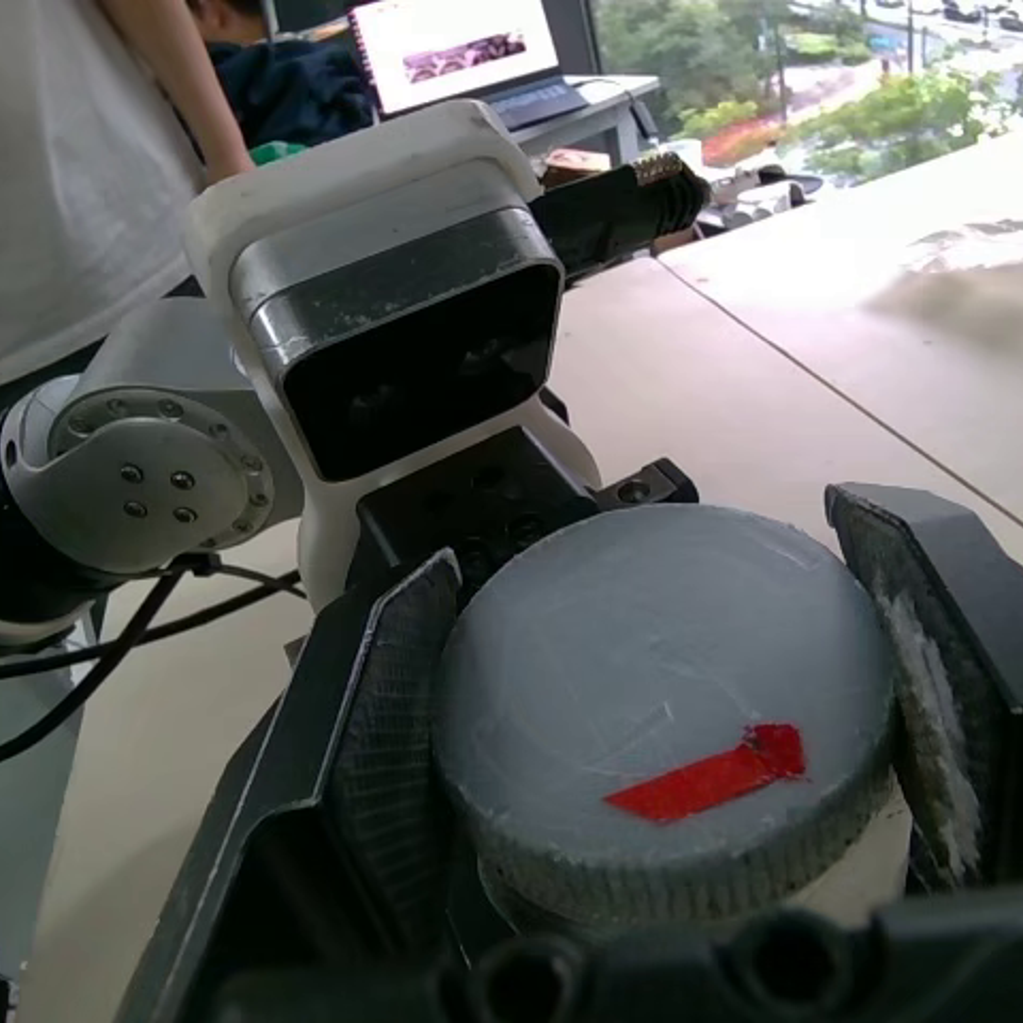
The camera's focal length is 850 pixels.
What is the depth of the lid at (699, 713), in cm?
8.2
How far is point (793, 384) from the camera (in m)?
0.476
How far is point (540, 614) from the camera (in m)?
0.096
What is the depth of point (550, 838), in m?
0.074
